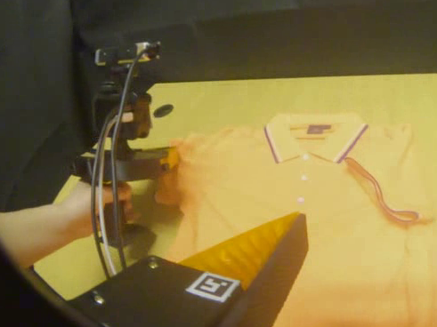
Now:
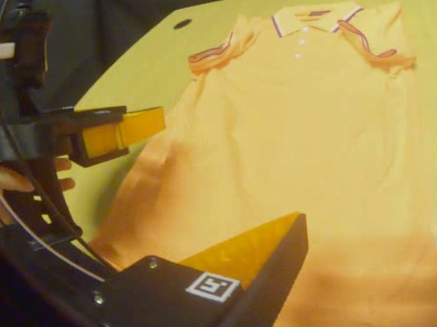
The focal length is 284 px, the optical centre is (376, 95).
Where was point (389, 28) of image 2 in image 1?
[402, 165]
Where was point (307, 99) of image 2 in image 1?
[320, 266]
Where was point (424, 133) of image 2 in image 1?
out of view
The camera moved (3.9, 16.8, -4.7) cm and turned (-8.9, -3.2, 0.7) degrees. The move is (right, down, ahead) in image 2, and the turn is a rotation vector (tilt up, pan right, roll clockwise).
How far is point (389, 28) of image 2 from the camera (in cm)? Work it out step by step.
In image 1: (402, 165)
Lens distortion: too large to triangulate
Depth ≈ 44.7 cm
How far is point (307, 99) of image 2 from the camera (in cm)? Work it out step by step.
In image 1: (320, 266)
Lens distortion: too large to triangulate
Depth ≈ 33.8 cm
